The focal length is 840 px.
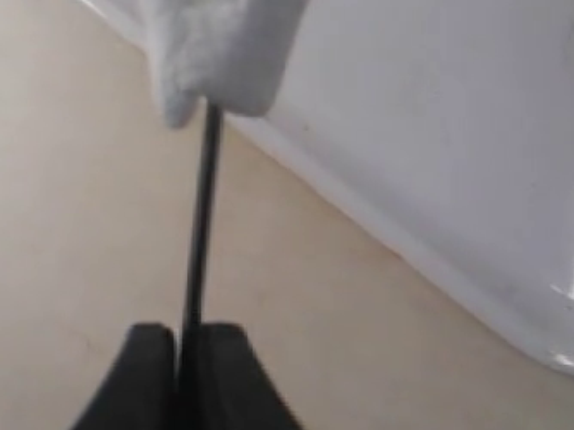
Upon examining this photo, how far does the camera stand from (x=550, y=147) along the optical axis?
0.803 feet

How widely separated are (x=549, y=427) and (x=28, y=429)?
0.148 metres

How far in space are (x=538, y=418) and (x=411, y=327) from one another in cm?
3.9

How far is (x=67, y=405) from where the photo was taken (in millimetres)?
255

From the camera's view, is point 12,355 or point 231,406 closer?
point 231,406

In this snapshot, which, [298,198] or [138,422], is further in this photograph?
[298,198]

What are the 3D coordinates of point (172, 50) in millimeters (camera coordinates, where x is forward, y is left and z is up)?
(101, 14, 20)

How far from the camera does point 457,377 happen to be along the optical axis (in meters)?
0.240

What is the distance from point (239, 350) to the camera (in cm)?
11.0

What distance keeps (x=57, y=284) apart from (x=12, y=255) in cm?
1.8

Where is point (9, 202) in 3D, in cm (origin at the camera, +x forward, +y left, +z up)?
(26.7, 9.0, 0.4)

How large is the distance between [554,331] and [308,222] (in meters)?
0.071

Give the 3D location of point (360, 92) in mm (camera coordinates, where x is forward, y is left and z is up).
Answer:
(255, -22, 37)

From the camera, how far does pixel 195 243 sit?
25.4 centimetres

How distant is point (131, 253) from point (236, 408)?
0.559ft

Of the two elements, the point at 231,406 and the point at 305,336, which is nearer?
the point at 231,406

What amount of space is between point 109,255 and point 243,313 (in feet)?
0.151

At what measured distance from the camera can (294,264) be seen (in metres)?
0.251

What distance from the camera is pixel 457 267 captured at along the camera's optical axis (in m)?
0.242

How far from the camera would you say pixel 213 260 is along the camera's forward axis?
0.255 meters

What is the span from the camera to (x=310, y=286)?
0.818 feet
